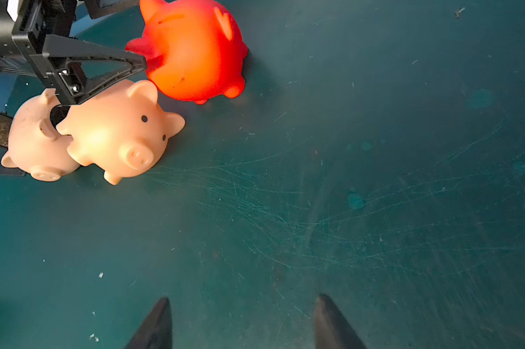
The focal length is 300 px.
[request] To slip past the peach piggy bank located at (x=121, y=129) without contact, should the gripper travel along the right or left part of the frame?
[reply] right
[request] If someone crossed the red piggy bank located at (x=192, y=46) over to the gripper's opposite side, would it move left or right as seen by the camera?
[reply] right
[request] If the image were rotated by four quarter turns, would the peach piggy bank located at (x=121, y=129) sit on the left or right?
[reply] left
